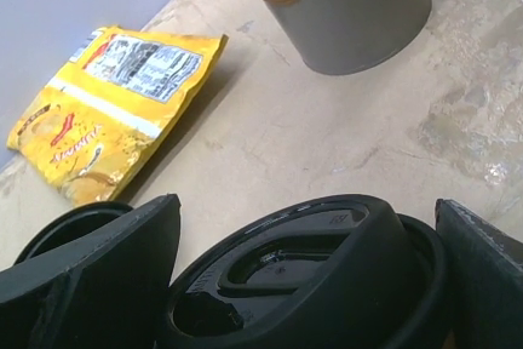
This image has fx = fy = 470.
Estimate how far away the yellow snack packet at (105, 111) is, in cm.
38.6
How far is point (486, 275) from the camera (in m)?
0.12
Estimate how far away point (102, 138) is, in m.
0.38
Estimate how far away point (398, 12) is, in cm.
30.5
